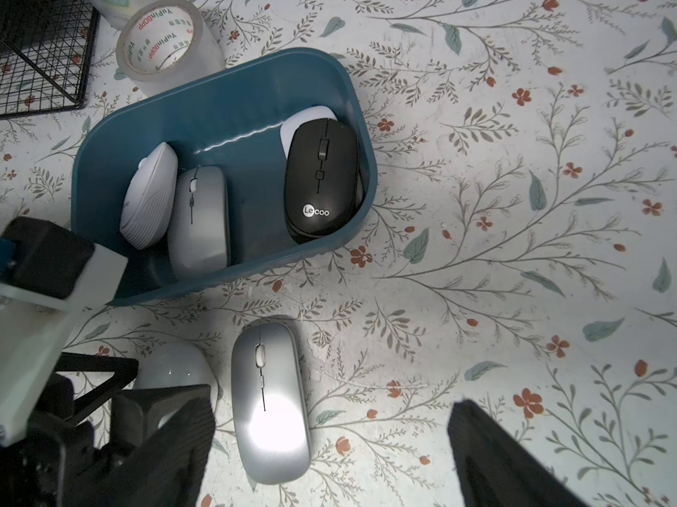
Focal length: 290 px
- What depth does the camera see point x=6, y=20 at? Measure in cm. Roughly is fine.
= 40
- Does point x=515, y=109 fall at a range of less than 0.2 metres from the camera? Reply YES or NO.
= NO
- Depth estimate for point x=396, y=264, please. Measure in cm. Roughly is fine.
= 26
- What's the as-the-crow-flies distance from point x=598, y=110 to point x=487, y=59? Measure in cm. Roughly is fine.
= 11
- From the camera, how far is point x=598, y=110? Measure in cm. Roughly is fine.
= 26
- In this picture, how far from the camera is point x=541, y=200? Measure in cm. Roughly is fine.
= 25
